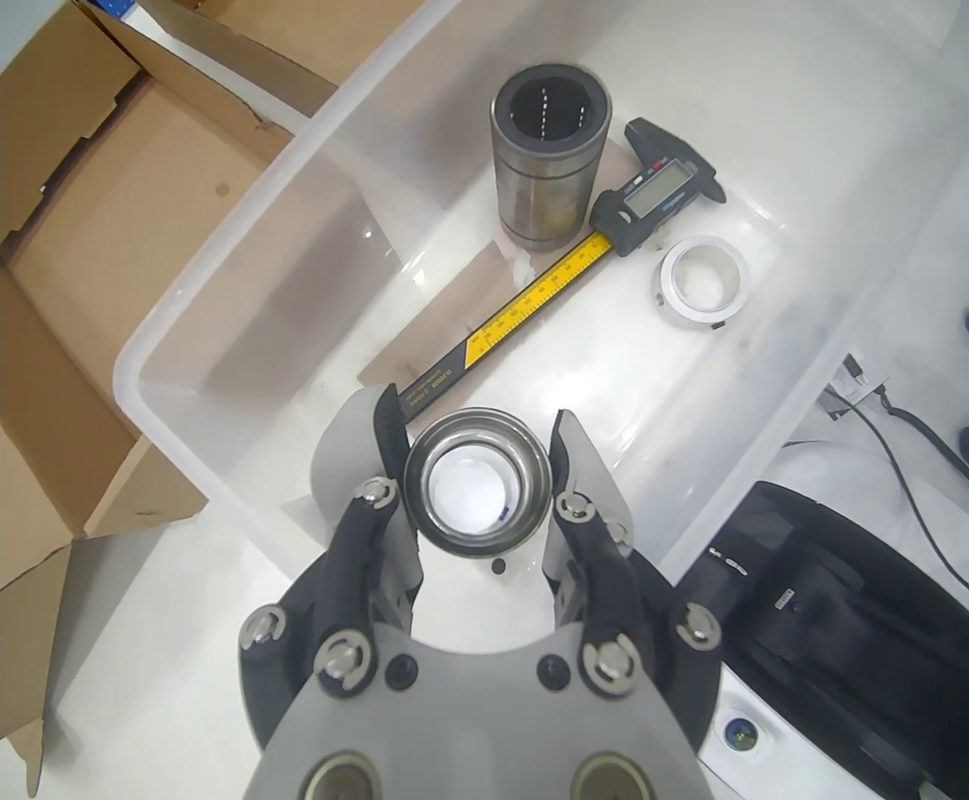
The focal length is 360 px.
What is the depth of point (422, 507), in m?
0.108
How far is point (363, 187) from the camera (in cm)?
15.9
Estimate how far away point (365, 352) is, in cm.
22.2
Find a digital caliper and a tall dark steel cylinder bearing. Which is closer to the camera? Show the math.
Digital caliper: at (564, 260), depth ≈ 20.5 cm
Tall dark steel cylinder bearing: at (549, 154), depth ≈ 14.5 cm
Comparison: 14.5 < 20.5
Closer to the camera: tall dark steel cylinder bearing
